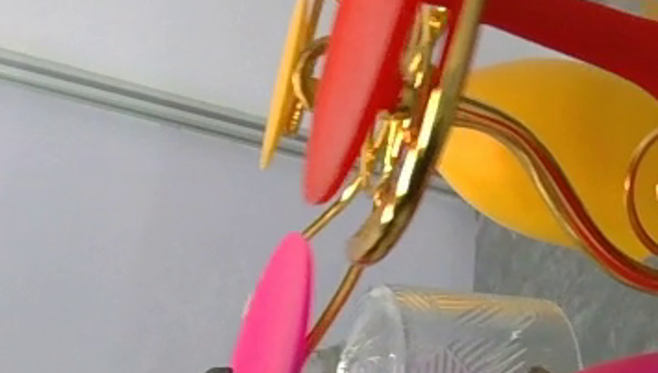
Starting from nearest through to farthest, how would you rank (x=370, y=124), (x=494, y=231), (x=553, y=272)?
(x=370, y=124) → (x=553, y=272) → (x=494, y=231)

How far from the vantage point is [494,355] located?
272 mm

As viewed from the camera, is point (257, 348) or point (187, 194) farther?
point (187, 194)

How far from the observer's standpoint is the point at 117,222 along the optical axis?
0.97 m

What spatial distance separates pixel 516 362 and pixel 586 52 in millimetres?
170

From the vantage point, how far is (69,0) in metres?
0.90

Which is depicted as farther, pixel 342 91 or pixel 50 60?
pixel 50 60

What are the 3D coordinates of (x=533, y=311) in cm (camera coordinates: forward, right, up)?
(28.9, 7.6, -4.6)

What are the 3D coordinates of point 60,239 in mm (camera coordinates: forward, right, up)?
(945, -308, -63)

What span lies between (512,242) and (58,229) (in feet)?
1.72

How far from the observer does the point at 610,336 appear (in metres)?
0.65

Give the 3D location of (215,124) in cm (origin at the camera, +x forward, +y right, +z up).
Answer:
(104.1, -14.1, 7.5)

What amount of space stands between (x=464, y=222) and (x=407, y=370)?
853 mm

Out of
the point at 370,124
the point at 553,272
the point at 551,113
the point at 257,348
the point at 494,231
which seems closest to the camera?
the point at 370,124

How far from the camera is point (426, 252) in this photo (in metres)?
1.07

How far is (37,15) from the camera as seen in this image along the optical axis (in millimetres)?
930

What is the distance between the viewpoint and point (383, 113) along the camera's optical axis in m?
0.10

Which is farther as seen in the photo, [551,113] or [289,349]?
[551,113]

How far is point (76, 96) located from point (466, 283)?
1.798ft

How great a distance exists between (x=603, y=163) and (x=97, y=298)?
2.417 ft

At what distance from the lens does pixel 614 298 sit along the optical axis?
660 mm

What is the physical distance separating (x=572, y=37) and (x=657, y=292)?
134 mm

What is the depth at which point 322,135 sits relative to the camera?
0.428ft
